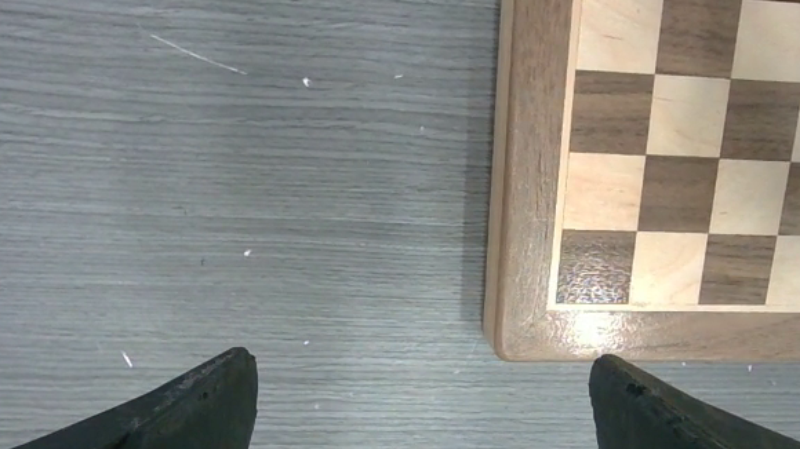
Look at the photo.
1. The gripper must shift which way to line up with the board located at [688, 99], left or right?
Right.
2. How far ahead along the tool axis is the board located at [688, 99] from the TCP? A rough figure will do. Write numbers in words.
Twelve centimetres.
